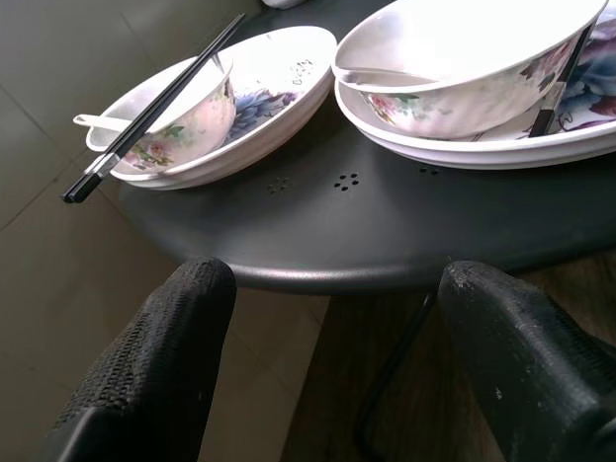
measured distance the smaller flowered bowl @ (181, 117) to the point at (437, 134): 17.2 centimeters
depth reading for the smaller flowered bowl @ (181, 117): 27.7 centimeters
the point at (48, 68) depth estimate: 43.7 centimeters
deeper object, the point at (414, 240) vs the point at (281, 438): the point at (281, 438)
